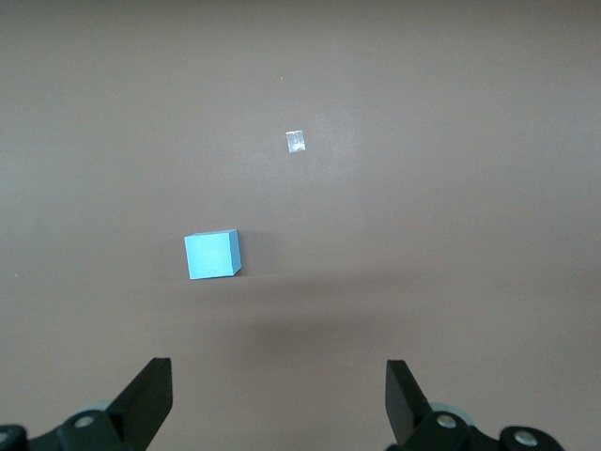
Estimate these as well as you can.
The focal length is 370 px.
L/R of the blue block w.r.t. gripper: Left.
the blue block forward offset from the gripper tips along the approach axis: 33.1 cm.
required vertical gripper shift to the blue block, wrist frame: Up by 0.4 cm.
